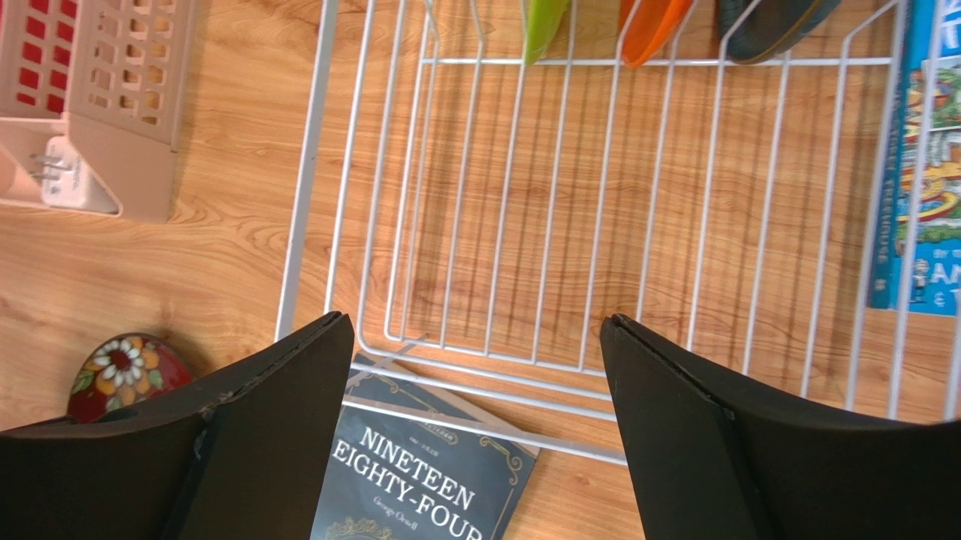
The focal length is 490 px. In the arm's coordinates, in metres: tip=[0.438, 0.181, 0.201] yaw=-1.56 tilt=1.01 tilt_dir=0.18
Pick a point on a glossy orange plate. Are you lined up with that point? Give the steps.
Glossy orange plate: at (646, 34)
Going straight down, the gripper lands at: (548, 320)
Error right in the image ≈ 0.065 m
Error up in the image ≈ 0.150 m
Image right, in the arm's axes = (cos(yaw), sin(yaw)) = (cos(-1.56), sin(-1.56)) = (0.011, -1.000)
Image up, in the arm's axes = (-sin(yaw), cos(yaw)) = (1.000, 0.011)
Move = error right × image right + error up × image up = 0.065 × (0.011, -1.000) + 0.150 × (1.000, 0.011) = (0.151, -0.063) m
New position = tip + move = (0.438, 0.181) + (0.151, -0.063) = (0.589, 0.118) m
Length of the move = √(0.151² + (-0.063)²) = 0.164 m
Lined up (within 0.02 m)? 0.164 ≥ 0.02, so no
